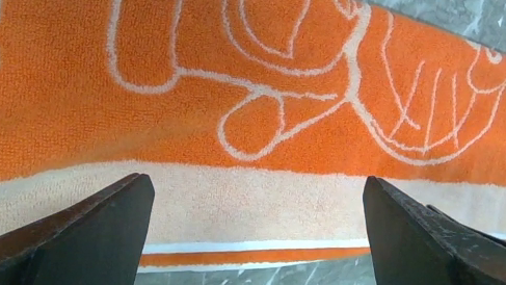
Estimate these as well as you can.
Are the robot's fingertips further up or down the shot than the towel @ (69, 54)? down
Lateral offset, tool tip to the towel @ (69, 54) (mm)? 89 mm to the left
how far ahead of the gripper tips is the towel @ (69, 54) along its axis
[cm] roughly 7.5 cm
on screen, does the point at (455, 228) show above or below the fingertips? below
